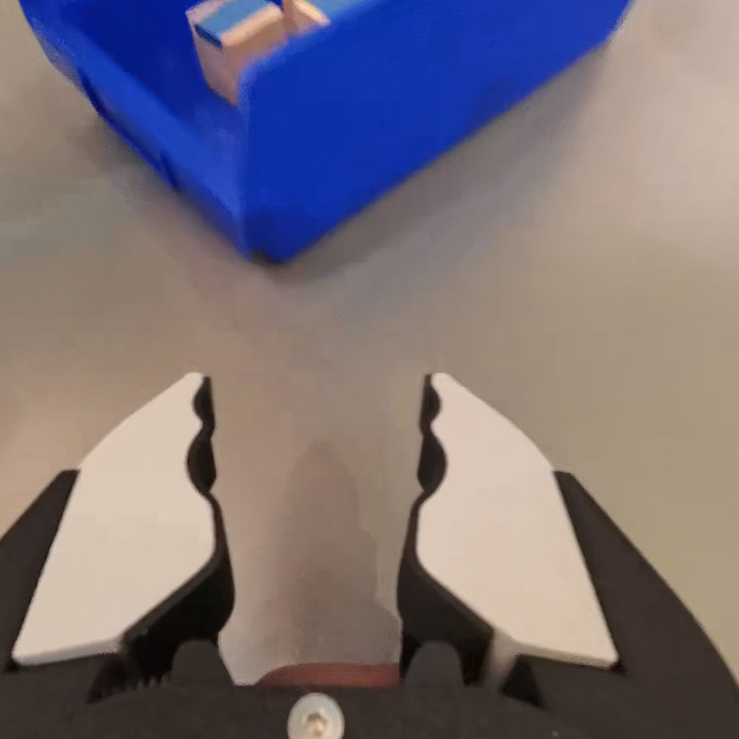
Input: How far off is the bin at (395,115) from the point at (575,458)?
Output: About 16.7 cm, straight-line.
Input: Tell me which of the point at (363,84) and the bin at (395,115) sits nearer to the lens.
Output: It's the point at (363,84).
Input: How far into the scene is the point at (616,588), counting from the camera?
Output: That's 7.0 cm.
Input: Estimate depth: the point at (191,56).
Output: Maybe 31.0 cm.
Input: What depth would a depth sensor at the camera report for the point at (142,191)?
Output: It's about 26.0 cm away.
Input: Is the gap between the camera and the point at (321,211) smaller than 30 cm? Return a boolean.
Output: true
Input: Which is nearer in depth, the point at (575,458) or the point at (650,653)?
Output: The point at (650,653) is closer to the camera.
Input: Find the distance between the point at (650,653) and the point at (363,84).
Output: It comes to 19.2 cm.
